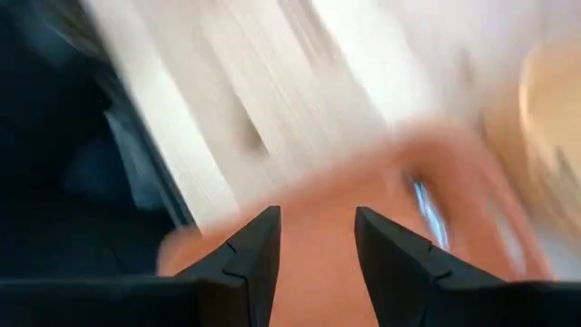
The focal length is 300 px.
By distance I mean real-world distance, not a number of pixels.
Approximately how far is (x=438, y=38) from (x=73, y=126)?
1.127ft

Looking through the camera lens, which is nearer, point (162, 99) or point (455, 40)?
point (455, 40)

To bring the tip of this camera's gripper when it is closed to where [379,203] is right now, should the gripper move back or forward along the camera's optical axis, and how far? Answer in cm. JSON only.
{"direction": "forward", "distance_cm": 12.3}

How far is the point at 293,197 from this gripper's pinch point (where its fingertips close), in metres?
0.138

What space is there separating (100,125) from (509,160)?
1.171ft

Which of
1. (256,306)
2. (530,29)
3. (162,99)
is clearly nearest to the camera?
(256,306)

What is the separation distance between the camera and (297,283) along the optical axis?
24.5 cm

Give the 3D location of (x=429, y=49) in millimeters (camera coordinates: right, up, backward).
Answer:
(107, 89, -226)

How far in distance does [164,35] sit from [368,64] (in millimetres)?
188

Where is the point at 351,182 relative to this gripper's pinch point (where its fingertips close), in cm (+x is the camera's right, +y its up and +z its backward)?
(3.7, 0.5, -12.8)

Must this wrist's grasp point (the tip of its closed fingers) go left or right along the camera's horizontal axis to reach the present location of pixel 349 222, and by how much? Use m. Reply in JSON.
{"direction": "right", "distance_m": 0.035}

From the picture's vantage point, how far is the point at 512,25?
0.704ft

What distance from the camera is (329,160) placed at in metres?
0.241

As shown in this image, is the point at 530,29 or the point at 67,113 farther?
the point at 67,113

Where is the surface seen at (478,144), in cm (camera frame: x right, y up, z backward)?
(14.0, 1.5, -21.8)

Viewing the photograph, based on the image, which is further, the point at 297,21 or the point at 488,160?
the point at 297,21

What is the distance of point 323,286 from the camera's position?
0.241 meters

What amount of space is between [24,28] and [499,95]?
38.3cm

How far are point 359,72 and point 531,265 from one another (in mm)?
190

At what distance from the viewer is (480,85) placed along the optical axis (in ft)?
0.717

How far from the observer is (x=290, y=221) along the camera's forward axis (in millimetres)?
246

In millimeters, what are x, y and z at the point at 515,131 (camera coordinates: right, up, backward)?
(154, 23, -201)

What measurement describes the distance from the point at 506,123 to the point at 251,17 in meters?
0.219

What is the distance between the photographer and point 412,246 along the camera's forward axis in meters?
0.073

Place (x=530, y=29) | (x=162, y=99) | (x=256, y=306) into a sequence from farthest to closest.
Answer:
(x=162, y=99)
(x=530, y=29)
(x=256, y=306)

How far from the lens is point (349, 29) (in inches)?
9.38

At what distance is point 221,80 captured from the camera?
261mm
